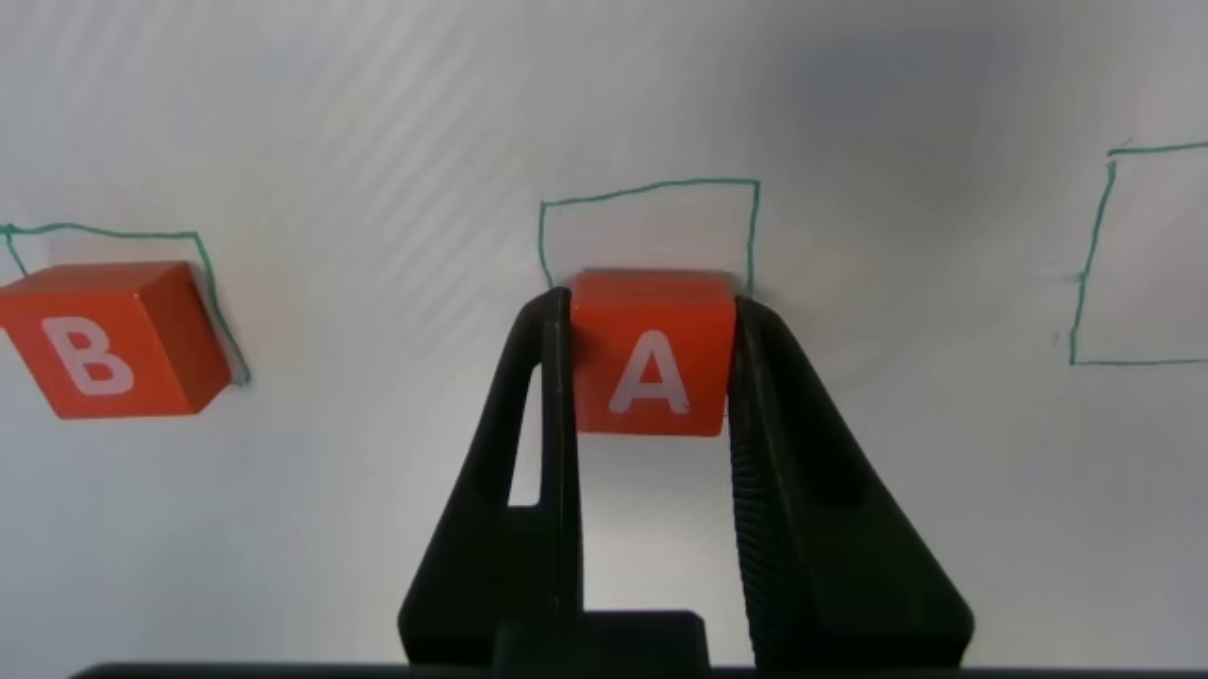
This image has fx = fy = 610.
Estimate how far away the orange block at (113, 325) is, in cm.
12.5
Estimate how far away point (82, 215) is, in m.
0.120
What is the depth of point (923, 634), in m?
0.063
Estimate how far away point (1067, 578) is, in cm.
16.4
